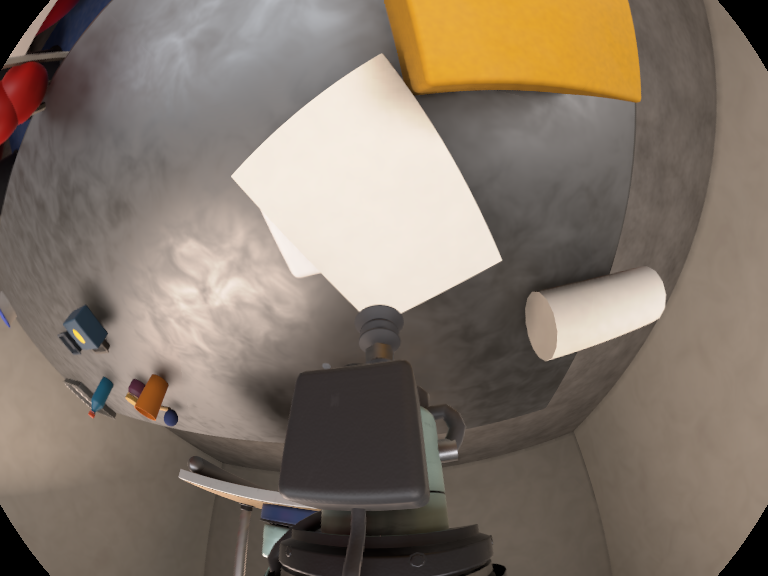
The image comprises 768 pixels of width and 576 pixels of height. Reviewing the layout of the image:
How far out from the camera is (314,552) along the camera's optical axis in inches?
1.44

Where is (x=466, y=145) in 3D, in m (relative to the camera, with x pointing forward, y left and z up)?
(0.230, -0.082, 0.142)

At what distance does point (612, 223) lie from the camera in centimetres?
27.6

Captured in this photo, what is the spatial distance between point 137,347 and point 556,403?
3344 millimetres

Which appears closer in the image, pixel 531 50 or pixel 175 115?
pixel 531 50

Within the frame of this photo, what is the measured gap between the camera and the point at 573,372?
1.932m

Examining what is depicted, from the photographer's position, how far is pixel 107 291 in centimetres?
32.3

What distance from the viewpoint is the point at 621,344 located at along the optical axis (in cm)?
175.8

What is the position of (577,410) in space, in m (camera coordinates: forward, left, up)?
(2.619, -2.580, -1.634)

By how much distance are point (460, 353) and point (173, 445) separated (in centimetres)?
523.7

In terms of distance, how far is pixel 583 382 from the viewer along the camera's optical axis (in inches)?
82.76

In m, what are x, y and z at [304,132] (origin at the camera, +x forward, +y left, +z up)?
(0.175, 0.062, 0.120)

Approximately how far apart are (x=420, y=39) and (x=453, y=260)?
7.64 inches

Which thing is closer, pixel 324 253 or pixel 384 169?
pixel 384 169

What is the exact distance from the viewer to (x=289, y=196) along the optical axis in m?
0.207

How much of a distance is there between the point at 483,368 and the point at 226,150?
51.9 centimetres

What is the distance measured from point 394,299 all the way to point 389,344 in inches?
6.33

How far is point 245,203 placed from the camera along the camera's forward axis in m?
0.259

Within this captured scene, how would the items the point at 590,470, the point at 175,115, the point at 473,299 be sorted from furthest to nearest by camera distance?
1. the point at 590,470
2. the point at 473,299
3. the point at 175,115

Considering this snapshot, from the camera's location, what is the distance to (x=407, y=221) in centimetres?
22.6

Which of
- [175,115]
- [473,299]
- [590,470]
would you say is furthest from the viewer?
[590,470]

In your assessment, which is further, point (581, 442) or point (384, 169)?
point (581, 442)

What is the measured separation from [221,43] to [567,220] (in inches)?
17.52
